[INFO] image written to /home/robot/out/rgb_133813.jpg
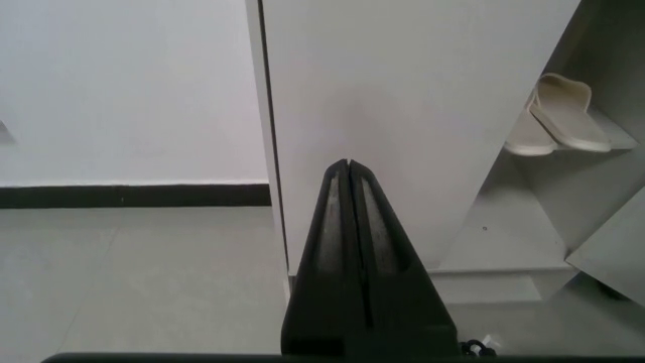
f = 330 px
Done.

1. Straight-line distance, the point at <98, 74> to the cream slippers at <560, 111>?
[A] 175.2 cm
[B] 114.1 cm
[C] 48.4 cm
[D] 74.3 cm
[D]
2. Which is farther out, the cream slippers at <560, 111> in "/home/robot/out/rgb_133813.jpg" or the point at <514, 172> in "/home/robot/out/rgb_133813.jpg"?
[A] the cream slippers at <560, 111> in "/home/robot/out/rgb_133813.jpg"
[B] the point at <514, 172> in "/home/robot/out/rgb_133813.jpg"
[B]
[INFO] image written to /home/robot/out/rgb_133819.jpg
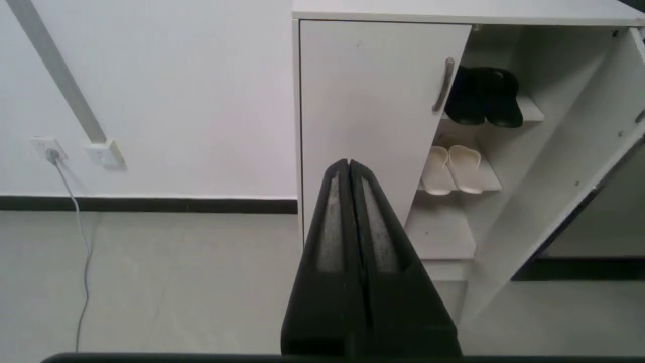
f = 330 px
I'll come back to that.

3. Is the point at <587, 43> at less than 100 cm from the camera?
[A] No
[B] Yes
[B]
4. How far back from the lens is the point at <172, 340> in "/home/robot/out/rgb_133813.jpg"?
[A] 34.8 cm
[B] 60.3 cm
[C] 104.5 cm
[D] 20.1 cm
[B]
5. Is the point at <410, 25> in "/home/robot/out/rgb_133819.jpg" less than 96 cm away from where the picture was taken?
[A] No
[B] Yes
[B]
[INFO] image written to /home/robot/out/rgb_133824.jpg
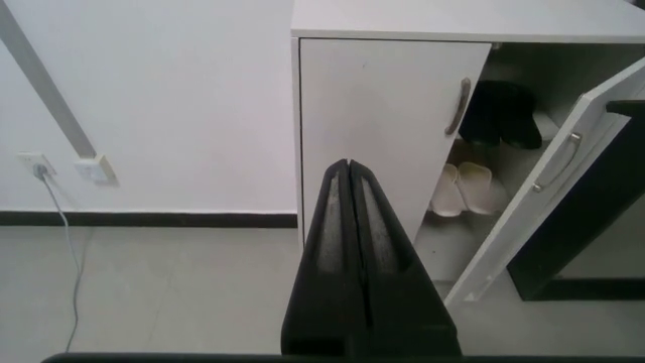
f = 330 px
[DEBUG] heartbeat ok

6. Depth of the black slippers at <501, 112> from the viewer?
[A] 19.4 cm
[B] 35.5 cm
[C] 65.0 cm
[C]
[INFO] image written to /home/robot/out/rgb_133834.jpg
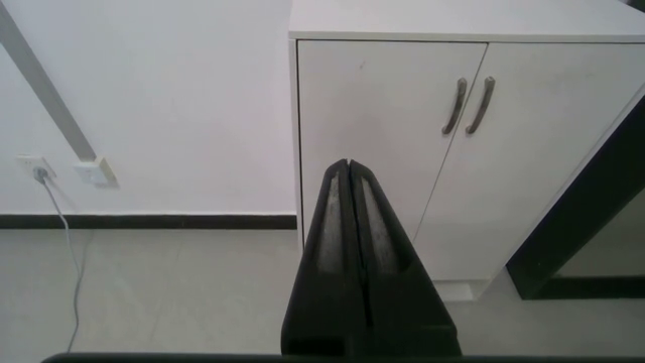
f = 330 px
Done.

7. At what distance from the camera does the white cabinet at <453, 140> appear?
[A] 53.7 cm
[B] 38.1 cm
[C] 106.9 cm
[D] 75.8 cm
[A]
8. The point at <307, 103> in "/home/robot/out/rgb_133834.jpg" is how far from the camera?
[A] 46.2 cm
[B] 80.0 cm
[A]
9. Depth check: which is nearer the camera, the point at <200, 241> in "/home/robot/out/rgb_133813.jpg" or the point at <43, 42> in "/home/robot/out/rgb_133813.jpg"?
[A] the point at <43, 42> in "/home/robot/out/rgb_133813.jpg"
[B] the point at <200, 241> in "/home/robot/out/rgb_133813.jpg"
[A]
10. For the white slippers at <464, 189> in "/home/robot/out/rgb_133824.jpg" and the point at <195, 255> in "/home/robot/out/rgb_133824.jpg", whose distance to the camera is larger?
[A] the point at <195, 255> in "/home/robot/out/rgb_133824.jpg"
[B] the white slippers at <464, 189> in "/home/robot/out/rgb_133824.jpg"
[A]
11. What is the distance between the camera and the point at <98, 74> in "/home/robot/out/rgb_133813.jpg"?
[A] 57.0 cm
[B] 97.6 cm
[A]
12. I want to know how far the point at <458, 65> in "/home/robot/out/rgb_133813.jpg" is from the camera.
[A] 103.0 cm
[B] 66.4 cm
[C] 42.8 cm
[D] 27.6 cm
[D]
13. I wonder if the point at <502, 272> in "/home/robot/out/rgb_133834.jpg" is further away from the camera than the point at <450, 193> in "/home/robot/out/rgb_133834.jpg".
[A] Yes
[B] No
[A]
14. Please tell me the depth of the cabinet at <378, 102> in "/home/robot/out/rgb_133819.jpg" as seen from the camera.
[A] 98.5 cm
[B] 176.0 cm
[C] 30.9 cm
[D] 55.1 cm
[D]
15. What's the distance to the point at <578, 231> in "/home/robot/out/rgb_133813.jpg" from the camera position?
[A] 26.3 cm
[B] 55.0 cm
[B]
